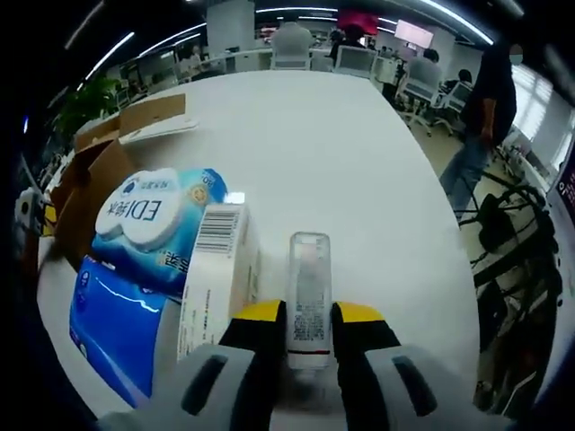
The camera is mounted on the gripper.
- distance between the slim white tube @ (309, 291) and the point at (437, 303) (inches): 5.3
- nearer item, the blue pack @ (153, 234) vs the point at (429, 231): blue pack @ (153, 234)
- the point at (234, 312) ↔ the blue pack @ (153, 234) distance (inches): 2.6
- camera depth of the slim white tube @ (309, 291) (inches): 3.7
- 3D distance between the point at (412, 288) and the point at (431, 247) (inches): 2.2
